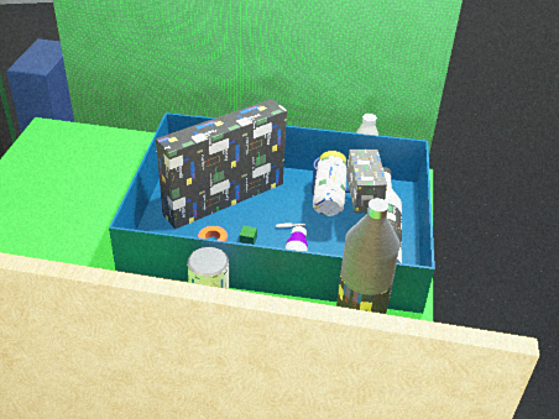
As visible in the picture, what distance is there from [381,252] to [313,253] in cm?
19.6

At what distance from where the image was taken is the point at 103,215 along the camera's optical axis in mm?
1486

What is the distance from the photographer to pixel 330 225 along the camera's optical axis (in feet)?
4.877

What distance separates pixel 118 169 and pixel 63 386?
0.853m

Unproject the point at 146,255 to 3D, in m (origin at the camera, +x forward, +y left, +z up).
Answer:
(1.316, 0.254, -0.087)

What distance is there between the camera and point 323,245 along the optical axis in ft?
4.723

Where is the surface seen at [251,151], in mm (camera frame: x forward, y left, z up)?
(1461, 59, 124)

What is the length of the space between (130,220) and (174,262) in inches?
6.06

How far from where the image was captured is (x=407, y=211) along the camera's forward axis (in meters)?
1.530

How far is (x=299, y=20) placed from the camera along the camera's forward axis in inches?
67.03

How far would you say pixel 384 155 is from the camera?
1.572m

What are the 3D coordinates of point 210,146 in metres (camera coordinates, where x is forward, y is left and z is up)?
(1.381, 0.138, 0.127)

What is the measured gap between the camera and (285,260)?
4.177 ft

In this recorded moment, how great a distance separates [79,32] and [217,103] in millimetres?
415

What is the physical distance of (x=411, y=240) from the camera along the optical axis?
1.461 m

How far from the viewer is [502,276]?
2.636 m
